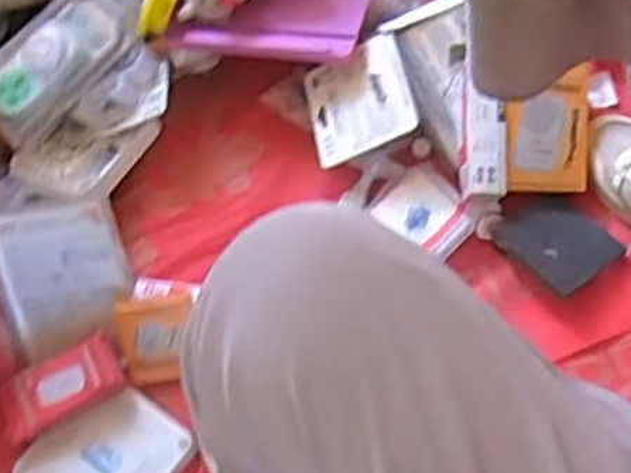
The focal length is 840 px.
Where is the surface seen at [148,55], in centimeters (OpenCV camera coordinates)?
(-17.5, -19.2, 92.5)

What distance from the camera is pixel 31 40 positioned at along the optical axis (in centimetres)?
92.5

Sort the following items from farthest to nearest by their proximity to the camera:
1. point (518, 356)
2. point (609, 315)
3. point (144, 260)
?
1. point (144, 260)
2. point (609, 315)
3. point (518, 356)

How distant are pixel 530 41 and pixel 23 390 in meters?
0.604

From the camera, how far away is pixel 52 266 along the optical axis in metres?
0.834

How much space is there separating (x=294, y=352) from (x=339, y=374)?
0.021 meters

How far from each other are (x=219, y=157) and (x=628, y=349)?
482 mm

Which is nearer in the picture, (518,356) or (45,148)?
(518,356)

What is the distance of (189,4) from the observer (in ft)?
2.995

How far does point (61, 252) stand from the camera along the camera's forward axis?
832 mm

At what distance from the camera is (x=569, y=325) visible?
2.630 ft

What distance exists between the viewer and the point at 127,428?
82.0 centimetres

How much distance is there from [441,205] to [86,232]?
346 mm

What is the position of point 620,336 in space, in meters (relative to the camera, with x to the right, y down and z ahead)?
(0.297, 0.098, 0.792)

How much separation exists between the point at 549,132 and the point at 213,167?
36.8cm

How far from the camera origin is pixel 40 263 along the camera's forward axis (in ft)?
2.729

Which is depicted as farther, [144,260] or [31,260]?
[144,260]

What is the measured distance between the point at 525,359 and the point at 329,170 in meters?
0.545

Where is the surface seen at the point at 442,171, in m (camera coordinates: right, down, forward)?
(0.136, -0.069, 0.892)

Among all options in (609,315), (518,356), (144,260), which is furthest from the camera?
(144,260)

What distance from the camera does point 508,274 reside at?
837 millimetres

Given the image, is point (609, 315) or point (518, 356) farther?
point (609, 315)

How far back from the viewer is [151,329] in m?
0.824
